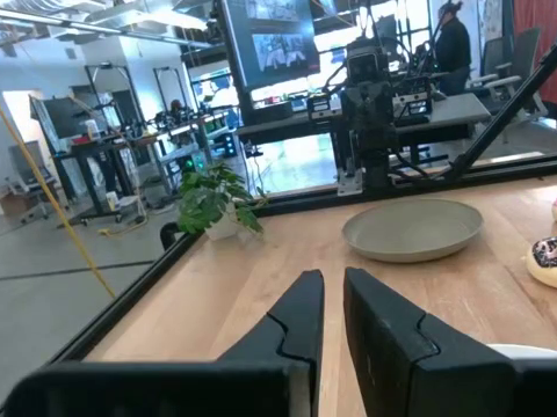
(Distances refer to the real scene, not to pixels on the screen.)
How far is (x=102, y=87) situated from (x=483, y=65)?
4061mm

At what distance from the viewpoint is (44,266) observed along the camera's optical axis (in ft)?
10.733

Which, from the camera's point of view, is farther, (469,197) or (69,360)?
(469,197)

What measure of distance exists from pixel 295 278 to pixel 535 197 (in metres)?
0.404

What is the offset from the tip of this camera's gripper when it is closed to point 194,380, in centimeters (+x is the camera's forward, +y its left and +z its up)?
(-7.4, 2.3, 0.4)

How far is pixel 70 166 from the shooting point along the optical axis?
4.089 m

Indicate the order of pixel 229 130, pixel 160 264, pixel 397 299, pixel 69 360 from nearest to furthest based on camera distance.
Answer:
pixel 397 299 < pixel 69 360 < pixel 160 264 < pixel 229 130

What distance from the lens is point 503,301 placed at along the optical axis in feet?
1.157

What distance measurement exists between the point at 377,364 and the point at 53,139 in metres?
4.417

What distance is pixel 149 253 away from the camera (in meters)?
3.046

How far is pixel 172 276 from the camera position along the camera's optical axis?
0.593 metres

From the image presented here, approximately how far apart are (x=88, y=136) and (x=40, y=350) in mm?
2472

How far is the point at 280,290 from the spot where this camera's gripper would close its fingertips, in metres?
0.378

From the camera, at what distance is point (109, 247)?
11.124 ft

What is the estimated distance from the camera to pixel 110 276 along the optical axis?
280.5 centimetres

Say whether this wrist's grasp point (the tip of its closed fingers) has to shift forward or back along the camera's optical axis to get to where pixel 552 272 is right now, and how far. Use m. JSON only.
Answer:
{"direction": "forward", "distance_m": 0.247}

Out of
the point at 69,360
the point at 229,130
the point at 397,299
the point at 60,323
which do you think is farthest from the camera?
the point at 229,130

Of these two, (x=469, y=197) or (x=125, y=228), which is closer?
(x=469, y=197)

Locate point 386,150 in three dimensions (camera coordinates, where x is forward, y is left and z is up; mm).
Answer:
(708, -207, 112)

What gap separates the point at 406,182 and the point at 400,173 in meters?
0.022

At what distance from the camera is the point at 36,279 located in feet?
10.276

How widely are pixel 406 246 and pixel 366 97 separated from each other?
0.729 feet

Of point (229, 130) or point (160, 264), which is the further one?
point (229, 130)

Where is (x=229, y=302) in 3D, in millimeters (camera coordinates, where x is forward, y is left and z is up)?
(478, 62, -120)

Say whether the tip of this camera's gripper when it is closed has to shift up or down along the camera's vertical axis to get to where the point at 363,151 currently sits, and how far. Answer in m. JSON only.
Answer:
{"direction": "up", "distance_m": 0.130}

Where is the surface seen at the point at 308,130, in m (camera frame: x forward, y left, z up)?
(1.187, -0.095, 0.247)

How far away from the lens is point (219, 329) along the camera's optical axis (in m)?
0.425
